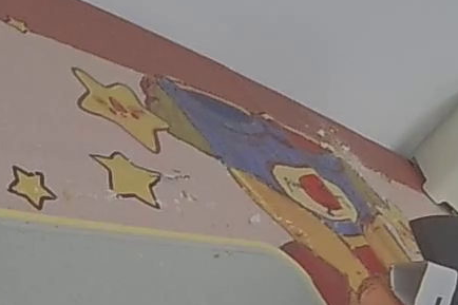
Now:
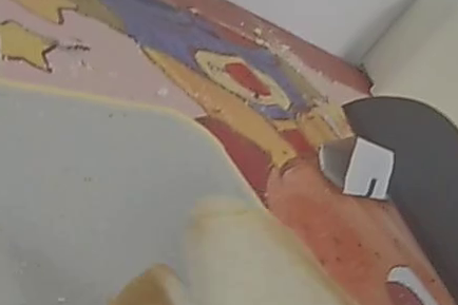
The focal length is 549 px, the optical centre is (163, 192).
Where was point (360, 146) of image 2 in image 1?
[429, 269]
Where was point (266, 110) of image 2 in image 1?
[338, 226]
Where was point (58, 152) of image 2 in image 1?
[179, 303]
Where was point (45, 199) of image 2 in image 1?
out of view
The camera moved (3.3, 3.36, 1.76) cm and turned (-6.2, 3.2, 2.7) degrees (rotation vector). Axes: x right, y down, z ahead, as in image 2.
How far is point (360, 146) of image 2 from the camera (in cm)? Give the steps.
In image 1: (429, 269)
Lens distortion: too large to triangulate
Depth by eye ≈ 31.9 cm
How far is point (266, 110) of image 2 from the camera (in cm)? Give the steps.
In image 1: (338, 226)
Lens distortion: too large to triangulate
Depth by eye ≈ 36.2 cm
